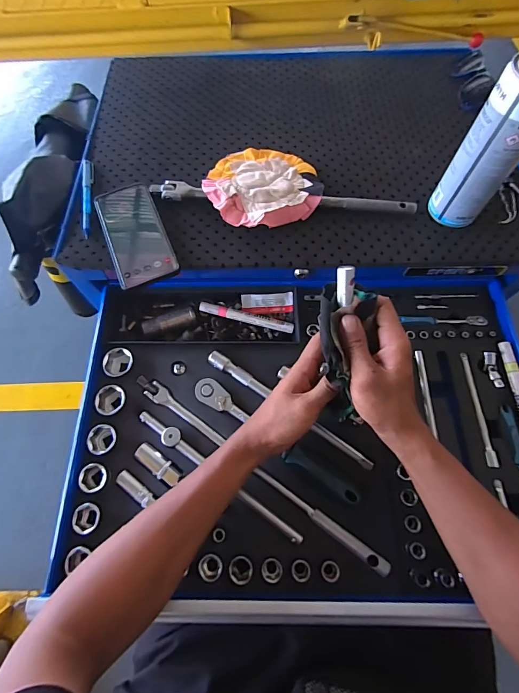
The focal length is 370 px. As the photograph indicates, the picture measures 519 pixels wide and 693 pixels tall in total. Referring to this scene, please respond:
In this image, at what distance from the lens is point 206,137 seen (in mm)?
543

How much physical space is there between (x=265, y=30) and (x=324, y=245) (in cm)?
59.4

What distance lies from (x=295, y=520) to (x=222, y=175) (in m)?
0.469

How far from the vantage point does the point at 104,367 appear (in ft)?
1.636

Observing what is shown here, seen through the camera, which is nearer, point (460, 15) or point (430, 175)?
point (430, 175)

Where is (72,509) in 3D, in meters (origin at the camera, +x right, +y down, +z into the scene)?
(-0.214, 0.183, 0.430)

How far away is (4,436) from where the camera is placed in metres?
1.272

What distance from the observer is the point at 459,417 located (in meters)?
0.492

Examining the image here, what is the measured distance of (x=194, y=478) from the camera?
401 mm

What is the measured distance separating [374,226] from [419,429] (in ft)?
0.888

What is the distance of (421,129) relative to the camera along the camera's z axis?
548 millimetres

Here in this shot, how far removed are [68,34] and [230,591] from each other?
108.8 centimetres

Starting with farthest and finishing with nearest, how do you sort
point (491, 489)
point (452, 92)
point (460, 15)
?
1. point (460, 15)
2. point (452, 92)
3. point (491, 489)

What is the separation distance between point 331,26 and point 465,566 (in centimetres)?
94.1

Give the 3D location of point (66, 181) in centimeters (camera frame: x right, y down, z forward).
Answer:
(-30.1, -25.7, 53.5)

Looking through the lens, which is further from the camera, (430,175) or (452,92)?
(452,92)

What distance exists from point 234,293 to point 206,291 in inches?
1.68

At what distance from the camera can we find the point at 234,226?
477 mm

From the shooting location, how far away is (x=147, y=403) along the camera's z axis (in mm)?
487

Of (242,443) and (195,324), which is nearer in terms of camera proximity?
(242,443)

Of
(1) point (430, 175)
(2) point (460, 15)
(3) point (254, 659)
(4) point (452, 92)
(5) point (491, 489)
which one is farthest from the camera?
(2) point (460, 15)

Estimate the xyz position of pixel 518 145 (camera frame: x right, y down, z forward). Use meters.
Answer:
(0.263, -0.206, 0.362)

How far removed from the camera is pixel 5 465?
1241 millimetres
